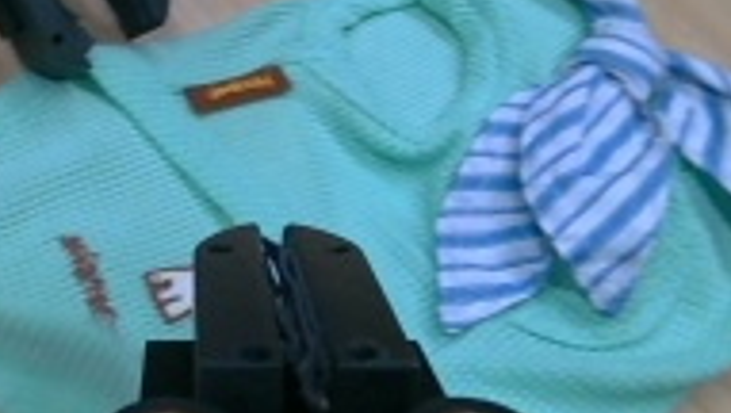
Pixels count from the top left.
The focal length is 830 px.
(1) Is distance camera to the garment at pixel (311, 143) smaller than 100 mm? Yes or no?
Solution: no
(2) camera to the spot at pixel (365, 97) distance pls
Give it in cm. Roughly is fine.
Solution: 25 cm
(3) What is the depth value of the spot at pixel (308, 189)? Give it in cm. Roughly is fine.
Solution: 23 cm
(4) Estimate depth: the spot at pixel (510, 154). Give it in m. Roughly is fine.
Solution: 0.24 m
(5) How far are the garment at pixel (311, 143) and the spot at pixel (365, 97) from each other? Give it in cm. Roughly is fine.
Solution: 2 cm
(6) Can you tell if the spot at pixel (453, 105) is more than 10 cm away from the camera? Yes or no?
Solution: yes
